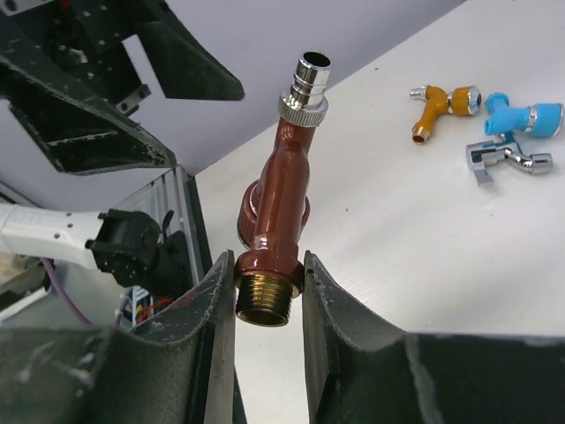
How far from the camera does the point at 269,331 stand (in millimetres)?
429

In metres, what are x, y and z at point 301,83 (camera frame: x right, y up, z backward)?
(0.008, 0.057, -0.149)

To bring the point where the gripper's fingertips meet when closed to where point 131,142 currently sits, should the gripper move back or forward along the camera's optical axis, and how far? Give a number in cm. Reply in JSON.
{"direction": "forward", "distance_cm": 4.7}

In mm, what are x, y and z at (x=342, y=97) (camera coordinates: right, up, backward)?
(113, 218, -642)

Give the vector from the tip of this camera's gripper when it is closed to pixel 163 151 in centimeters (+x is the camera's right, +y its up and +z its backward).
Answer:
(-6.3, 5.6, -4.4)

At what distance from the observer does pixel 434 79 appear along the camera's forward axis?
55.9 cm

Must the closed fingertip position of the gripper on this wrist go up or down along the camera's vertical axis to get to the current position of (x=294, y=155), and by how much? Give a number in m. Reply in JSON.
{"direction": "up", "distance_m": 0.047}

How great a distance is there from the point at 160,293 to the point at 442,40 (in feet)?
2.103

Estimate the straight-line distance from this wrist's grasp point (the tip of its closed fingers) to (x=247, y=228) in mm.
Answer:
30

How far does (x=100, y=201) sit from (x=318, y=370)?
2.665 feet

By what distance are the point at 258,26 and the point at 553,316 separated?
623 millimetres

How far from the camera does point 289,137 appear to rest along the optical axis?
6.37 inches

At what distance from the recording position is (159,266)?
0.496 m

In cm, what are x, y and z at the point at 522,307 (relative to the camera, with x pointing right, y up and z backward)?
(22.6, -8.7, -32.2)

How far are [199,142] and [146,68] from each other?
19.1cm

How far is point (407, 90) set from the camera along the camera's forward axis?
1.875ft

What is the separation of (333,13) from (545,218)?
52.8 centimetres

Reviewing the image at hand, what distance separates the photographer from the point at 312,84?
148 mm

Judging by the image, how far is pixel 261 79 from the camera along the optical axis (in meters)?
0.706

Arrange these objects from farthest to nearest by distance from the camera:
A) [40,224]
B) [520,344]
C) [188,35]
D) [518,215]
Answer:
[40,224], [518,215], [188,35], [520,344]

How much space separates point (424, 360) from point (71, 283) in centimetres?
80.4

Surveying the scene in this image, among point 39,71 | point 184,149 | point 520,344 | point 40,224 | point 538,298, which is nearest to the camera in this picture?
point 520,344

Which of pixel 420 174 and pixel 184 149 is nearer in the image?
pixel 420 174

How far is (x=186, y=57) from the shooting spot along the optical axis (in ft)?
0.799

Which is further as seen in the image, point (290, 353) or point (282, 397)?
point (290, 353)

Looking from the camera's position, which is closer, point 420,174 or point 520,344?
point 520,344

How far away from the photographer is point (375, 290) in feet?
1.306
